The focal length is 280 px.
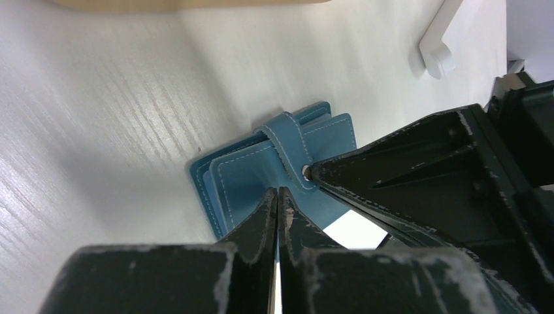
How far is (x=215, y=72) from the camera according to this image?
0.14m

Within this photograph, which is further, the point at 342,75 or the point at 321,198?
the point at 342,75

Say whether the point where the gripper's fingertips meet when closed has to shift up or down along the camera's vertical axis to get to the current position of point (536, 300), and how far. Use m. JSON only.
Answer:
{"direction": "down", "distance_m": 0.027}

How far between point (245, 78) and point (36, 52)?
8.5cm

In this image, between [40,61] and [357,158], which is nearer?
[40,61]

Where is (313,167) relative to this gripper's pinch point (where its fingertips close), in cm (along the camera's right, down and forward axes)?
(2.0, -1.3, 1.3)

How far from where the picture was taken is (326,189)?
0.15 m

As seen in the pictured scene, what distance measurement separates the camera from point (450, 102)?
1.040 feet

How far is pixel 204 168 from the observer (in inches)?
5.58

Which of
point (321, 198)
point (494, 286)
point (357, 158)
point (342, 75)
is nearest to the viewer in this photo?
point (494, 286)

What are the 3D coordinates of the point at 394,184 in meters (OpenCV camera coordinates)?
(0.055, 0.013, 0.136)

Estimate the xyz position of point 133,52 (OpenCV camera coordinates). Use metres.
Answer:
(-0.062, -0.044, 0.117)

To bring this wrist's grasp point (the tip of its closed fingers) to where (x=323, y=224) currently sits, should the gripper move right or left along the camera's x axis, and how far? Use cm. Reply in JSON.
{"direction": "right", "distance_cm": 2.9}

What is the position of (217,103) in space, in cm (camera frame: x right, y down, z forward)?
(-3.3, -2.8, 14.4)

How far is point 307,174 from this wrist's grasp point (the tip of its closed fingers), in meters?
0.02

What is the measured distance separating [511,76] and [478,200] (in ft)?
0.17

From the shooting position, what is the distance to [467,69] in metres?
0.33

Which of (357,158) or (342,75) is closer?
(357,158)

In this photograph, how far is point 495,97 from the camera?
0.372 ft

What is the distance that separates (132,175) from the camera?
12.4 cm

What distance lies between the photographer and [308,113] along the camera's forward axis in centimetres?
18.0

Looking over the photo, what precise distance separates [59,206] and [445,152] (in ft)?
0.56

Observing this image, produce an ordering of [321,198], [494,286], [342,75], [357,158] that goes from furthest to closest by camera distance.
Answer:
[342,75] → [321,198] → [357,158] → [494,286]

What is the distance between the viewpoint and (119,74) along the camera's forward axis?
0.12 meters

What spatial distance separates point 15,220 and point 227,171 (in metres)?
0.08

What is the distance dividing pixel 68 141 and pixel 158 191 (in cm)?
4.1

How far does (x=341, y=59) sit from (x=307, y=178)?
9.2 centimetres
